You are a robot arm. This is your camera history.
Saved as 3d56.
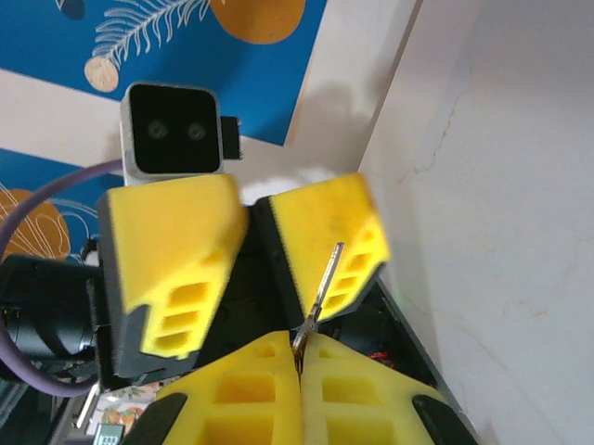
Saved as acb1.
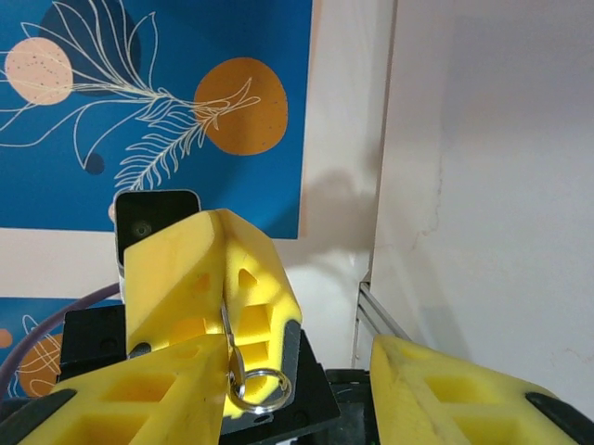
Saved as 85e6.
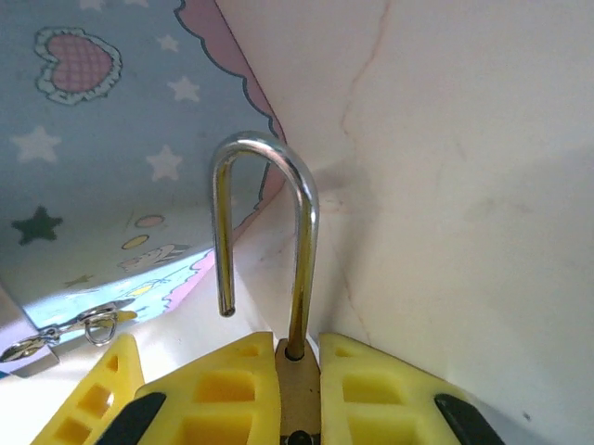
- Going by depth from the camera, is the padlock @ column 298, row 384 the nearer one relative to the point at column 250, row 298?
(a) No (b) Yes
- (b)
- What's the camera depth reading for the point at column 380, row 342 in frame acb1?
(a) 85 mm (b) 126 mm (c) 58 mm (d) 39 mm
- (a)
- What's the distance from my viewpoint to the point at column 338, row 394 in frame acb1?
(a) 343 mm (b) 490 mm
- (a)
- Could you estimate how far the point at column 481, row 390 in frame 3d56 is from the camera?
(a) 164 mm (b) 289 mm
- (b)
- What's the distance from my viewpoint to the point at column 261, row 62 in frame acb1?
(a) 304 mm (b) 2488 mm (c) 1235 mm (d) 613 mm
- (d)
